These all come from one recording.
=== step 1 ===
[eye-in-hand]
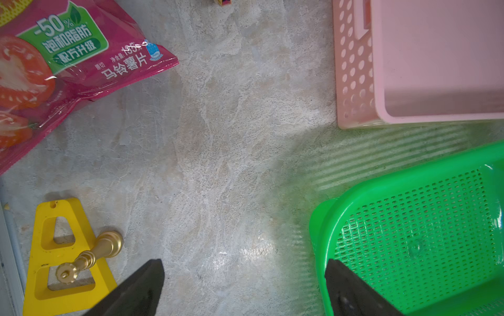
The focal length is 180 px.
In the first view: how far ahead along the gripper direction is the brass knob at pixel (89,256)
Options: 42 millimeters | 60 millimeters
60 millimeters
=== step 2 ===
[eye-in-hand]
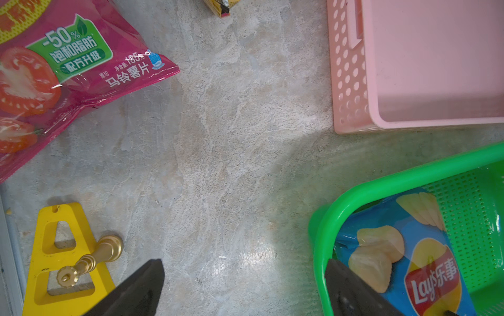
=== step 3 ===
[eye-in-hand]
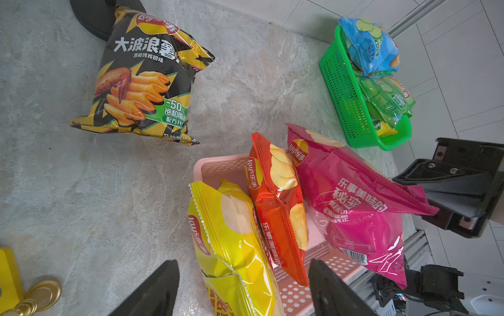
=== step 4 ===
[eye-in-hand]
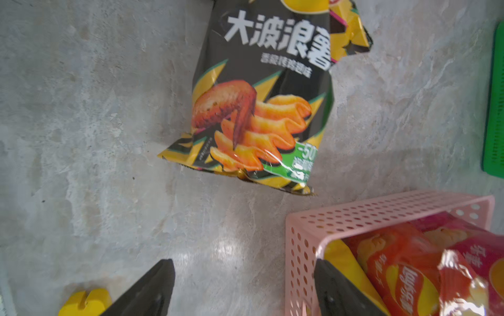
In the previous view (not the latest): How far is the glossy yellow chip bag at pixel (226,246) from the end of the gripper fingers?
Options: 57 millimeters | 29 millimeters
57 millimeters
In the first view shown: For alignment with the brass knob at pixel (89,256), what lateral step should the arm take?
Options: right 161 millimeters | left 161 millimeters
left 161 millimeters
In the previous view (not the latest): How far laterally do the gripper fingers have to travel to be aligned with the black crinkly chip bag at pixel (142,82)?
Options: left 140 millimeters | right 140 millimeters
left 140 millimeters
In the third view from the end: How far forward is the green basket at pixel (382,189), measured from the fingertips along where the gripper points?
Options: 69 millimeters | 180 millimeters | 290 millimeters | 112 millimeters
69 millimeters
